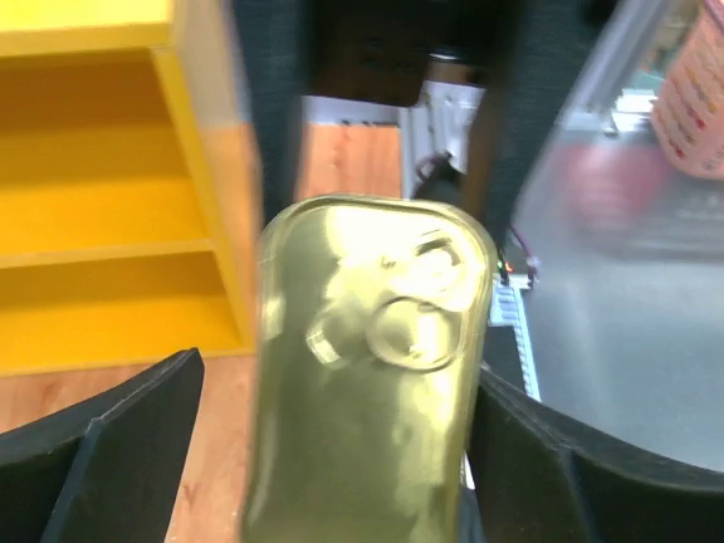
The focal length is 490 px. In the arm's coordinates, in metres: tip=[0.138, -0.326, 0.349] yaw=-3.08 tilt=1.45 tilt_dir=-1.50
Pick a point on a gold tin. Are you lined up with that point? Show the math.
Gold tin: at (376, 294)
Spot straight below the gripper: (327, 367)
Gap right in the picture ≈ 0.013 m
Gap up in the picture ≈ 0.000 m
Picture right, in the arm's axes = (cos(yaw), sin(yaw)) = (cos(-3.08), sin(-3.08)) = (-0.998, -0.062)
Picture up, in the arm's axes = (-sin(yaw), cos(yaw)) = (0.062, -0.998)
Move = gap right × picture right + gap up × picture up = 0.013 × (-0.998, -0.062) + 0.000 × (0.062, -0.998) = (-0.013, -0.001) m
New position = tip + move = (0.138, -0.326) + (-0.013, -0.001) = (0.125, -0.327) m
Distance to move = √((-0.013)² + (-0.001)²) = 0.013 m
Lined up (within 0.02 m)? 0.013 < 0.02, so yes
